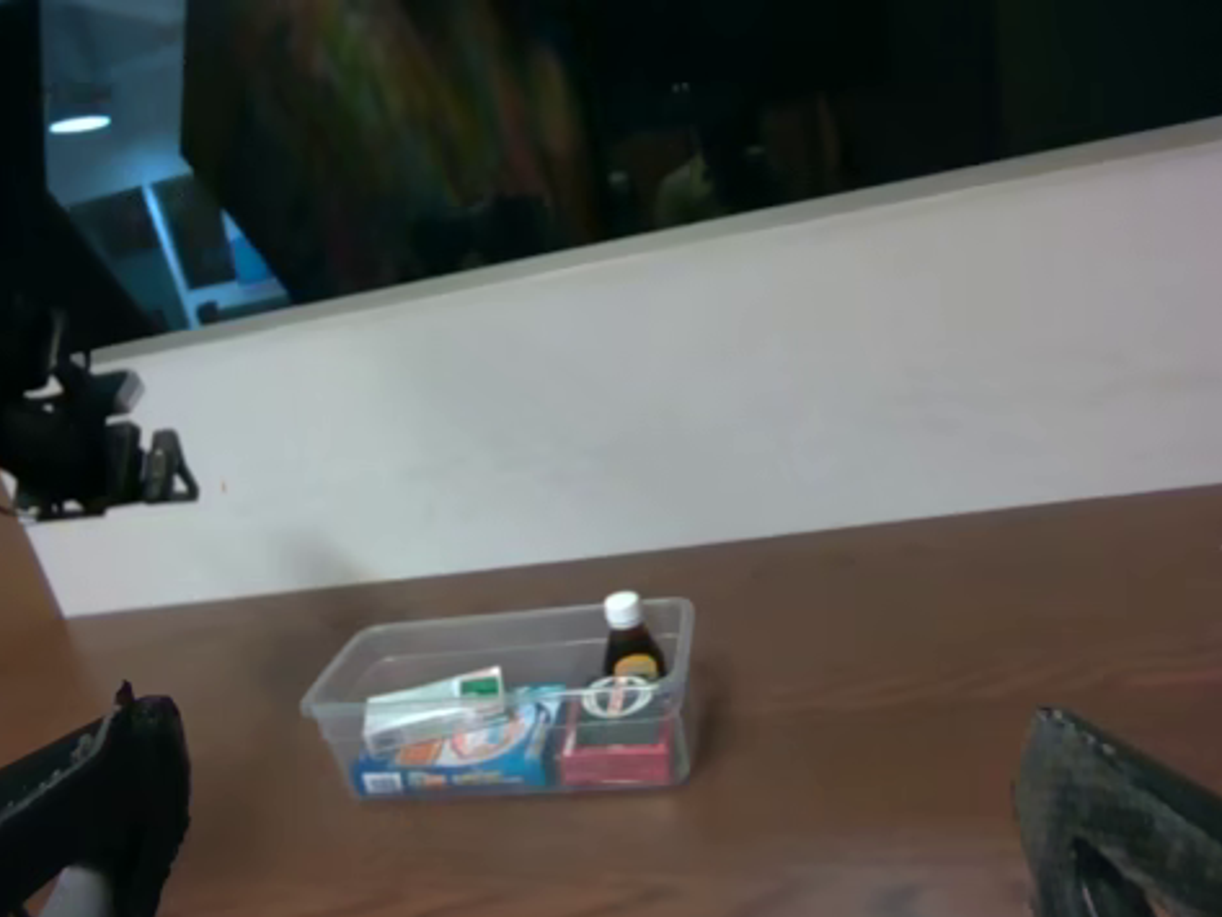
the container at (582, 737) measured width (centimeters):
16.0
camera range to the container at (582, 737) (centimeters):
64.6
